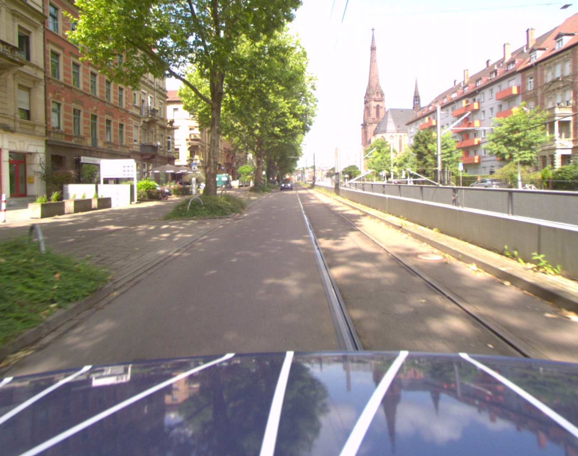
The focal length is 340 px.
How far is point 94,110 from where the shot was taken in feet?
87.4

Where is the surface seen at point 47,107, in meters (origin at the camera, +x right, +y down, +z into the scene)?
(-16.05, -8.01, 21.61)

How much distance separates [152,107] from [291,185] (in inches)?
839

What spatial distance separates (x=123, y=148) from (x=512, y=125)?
121 feet

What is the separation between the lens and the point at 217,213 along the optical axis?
14.4m

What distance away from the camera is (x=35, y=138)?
20.6 metres

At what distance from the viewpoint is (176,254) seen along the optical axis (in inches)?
315

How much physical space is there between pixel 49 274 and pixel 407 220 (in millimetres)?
9034

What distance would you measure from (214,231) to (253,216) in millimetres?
4339

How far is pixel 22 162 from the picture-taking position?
20837mm

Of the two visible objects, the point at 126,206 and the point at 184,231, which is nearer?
the point at 184,231

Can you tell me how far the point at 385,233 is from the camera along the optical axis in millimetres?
9858

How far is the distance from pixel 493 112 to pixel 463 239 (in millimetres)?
53359

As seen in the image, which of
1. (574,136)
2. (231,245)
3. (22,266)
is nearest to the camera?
(22,266)

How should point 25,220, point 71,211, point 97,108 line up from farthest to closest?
1. point 97,108
2. point 71,211
3. point 25,220

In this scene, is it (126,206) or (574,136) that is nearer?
(126,206)

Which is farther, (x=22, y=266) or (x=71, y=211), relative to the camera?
(x=71, y=211)

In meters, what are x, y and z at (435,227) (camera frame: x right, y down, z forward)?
(3.63, -0.04, 8.40)

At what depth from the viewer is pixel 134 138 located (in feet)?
110

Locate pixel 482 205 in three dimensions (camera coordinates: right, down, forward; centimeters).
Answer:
(1168, -139, 2034)

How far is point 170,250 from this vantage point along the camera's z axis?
8303 mm

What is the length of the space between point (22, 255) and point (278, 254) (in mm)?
4397

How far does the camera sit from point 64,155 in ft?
70.5
